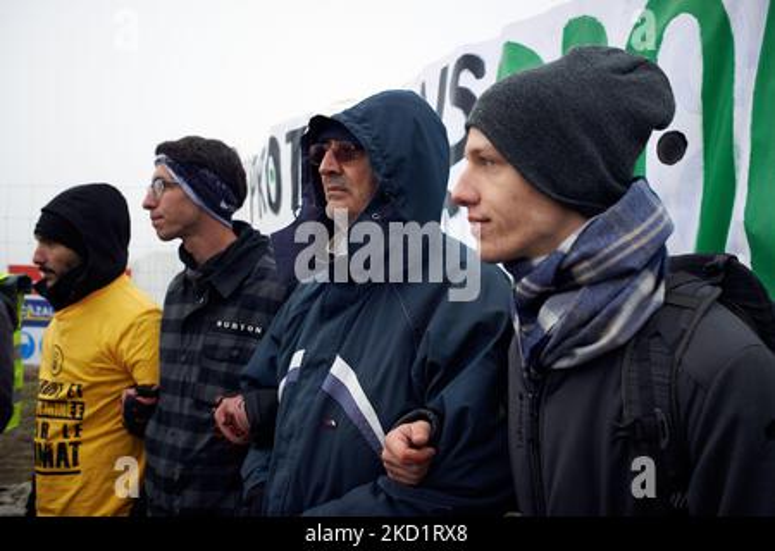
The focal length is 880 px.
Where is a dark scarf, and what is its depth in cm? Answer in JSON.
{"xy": [595, 284], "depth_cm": 112.5}
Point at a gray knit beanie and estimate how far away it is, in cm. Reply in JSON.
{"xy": [577, 123], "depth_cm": 115.4}
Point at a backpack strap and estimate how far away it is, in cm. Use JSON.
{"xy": [660, 390], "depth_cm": 104.2}
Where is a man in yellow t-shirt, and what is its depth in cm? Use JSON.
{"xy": [88, 357], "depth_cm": 193.4}
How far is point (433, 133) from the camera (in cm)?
147.7
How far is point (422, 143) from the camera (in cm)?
146.4
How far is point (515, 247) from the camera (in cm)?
120.5
